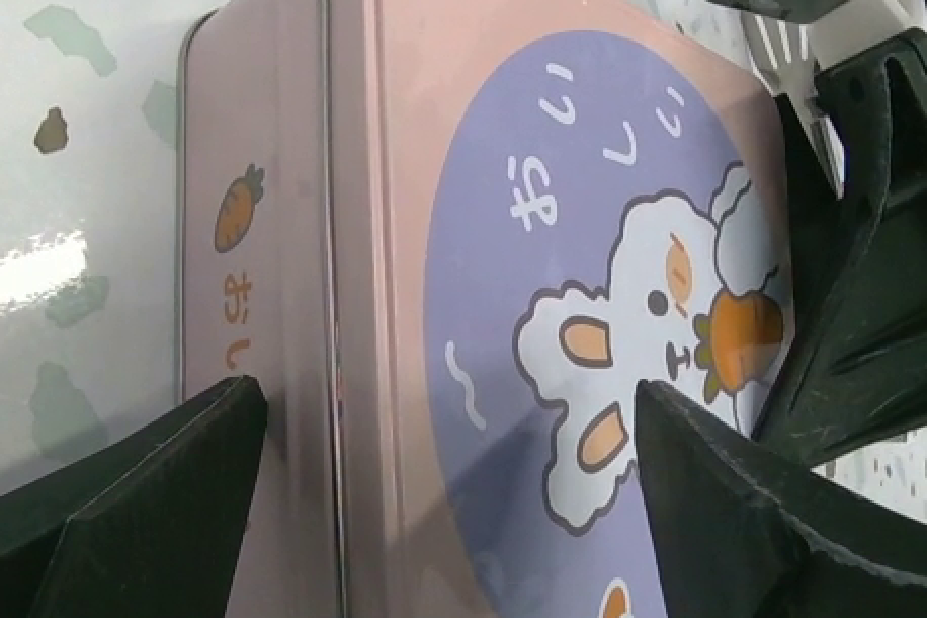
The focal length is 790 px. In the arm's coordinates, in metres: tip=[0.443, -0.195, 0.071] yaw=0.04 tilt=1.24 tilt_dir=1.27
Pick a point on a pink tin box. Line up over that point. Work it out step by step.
Pink tin box: at (484, 203)
Spot straight below the gripper: (447, 396)
Error right in the image: about -0.001 m
Error up in the image: about 0.035 m
Image right, in the arm's axes = (cos(yaw), sin(yaw)) = (cos(0.04), sin(0.04)) = (0.999, 0.040)
Image up, in the arm's axes = (-sin(yaw), cos(yaw)) = (-0.040, 0.999)
Move = error right * image right + error up * image up = -0.001 * (0.999, 0.040) + 0.035 * (-0.040, 0.999) = (-0.002, 0.035) m
New position = tip + move = (0.443, -0.195) + (-0.002, 0.035) = (0.441, -0.160) m
Distance to move = sqrt((-0.002)^2 + 0.035^2) = 0.035 m
Lined up to begin with (within 0.02 m)? 0.035 >= 0.02, so no
